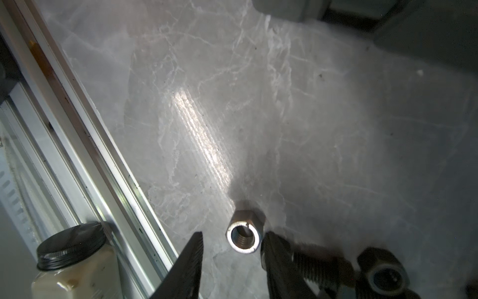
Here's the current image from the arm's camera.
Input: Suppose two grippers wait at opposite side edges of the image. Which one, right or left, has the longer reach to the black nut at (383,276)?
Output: left
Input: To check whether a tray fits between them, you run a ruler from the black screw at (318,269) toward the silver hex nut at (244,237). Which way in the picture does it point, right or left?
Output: left
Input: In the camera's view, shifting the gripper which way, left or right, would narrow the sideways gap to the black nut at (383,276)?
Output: right
